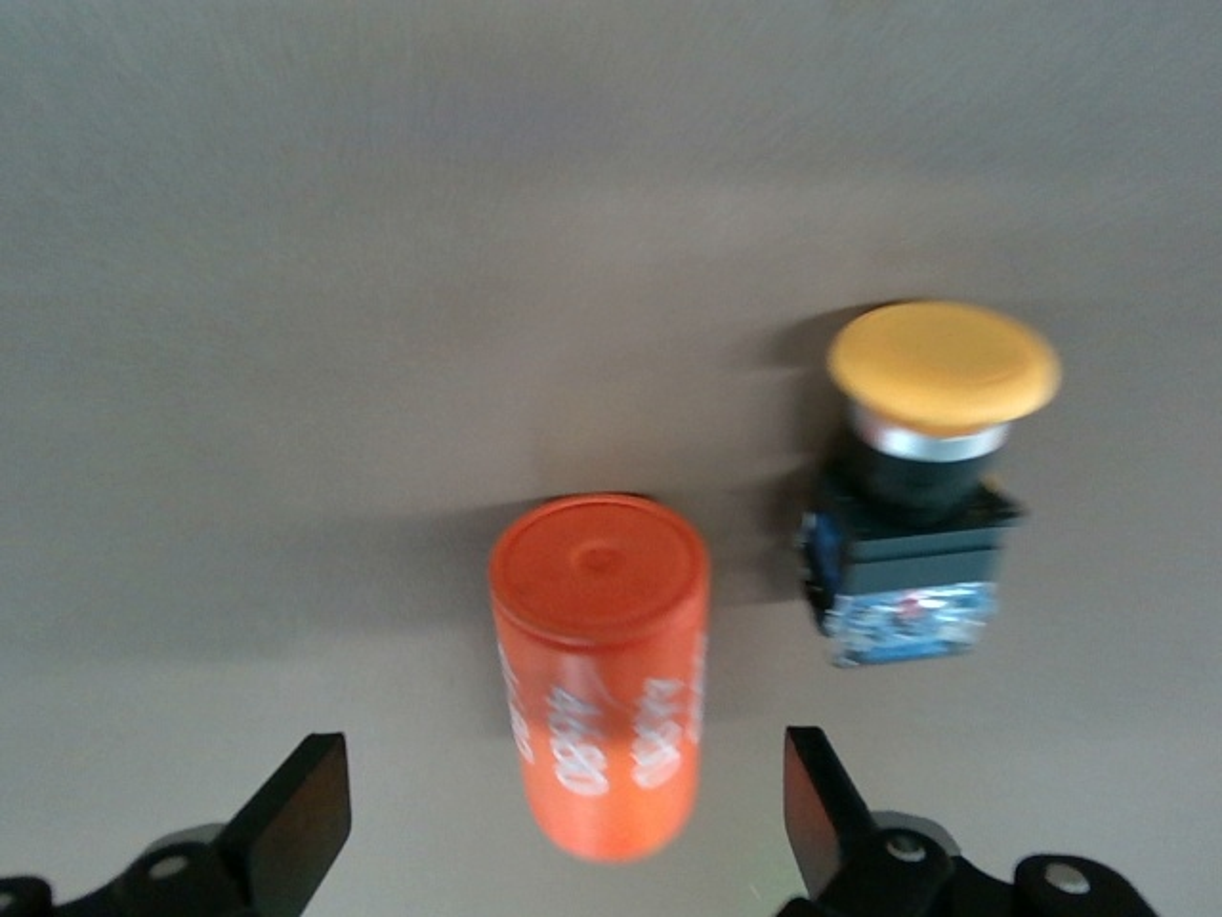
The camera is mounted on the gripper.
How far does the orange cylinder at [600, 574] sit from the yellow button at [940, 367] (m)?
About 0.077 m, straight-line.

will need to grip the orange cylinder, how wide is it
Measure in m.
About 0.043 m across.

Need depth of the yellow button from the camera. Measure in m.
Roughly 0.135 m from the viewpoint.

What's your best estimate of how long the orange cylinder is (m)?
It measures roughly 0.090 m.

